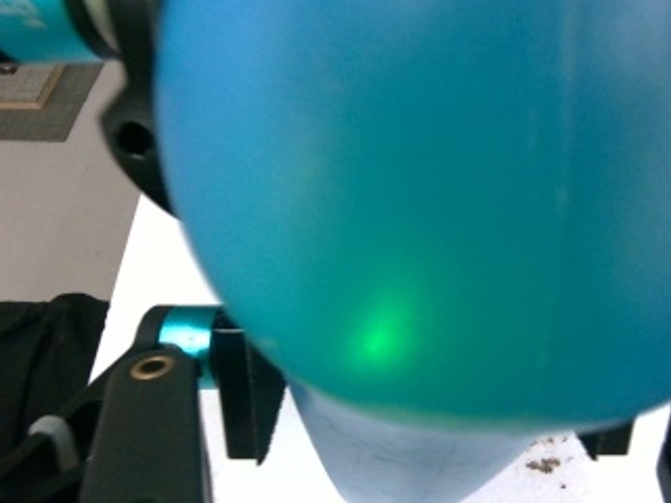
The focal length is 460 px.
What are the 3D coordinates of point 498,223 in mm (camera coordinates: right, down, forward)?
(16, -3, 45)

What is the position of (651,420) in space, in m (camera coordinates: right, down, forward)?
(0.164, 0.088, 0.225)

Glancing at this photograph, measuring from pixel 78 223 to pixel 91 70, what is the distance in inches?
20.01

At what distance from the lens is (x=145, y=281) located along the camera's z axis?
28.6 centimetres

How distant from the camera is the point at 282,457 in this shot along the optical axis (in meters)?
0.228

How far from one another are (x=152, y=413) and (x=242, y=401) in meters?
0.027

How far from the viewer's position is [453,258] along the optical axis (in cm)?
4.6

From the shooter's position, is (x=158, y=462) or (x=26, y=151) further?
(x=26, y=151)

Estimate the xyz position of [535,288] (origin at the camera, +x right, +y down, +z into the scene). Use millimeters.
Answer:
(21, 4, 46)

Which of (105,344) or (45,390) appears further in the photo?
(45,390)

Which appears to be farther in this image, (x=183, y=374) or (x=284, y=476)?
(x=284, y=476)

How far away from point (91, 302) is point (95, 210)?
67.0 cm

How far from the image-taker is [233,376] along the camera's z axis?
87mm

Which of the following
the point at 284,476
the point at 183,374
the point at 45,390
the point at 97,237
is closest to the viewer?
the point at 183,374

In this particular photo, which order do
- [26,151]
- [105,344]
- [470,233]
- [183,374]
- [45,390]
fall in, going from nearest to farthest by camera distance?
[470,233]
[183,374]
[105,344]
[45,390]
[26,151]

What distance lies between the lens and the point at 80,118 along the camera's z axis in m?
1.148

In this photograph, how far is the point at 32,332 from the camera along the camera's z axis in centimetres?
37.9

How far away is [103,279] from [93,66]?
67.8cm

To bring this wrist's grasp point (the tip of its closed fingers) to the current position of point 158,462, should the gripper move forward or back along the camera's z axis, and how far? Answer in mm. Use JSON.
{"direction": "back", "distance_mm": 57}

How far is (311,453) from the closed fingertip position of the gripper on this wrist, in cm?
15.2

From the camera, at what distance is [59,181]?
1044mm

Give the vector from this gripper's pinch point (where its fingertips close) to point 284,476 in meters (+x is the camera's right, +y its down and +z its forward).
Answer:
(-0.040, 0.102, 0.112)

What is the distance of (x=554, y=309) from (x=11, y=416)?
1.371 feet

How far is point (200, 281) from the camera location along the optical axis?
284 mm

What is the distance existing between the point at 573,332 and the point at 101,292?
3.202 feet

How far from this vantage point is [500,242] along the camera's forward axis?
0.045 metres

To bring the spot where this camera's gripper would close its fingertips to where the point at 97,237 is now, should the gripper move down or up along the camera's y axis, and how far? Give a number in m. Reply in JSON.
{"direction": "up", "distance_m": 0.037}
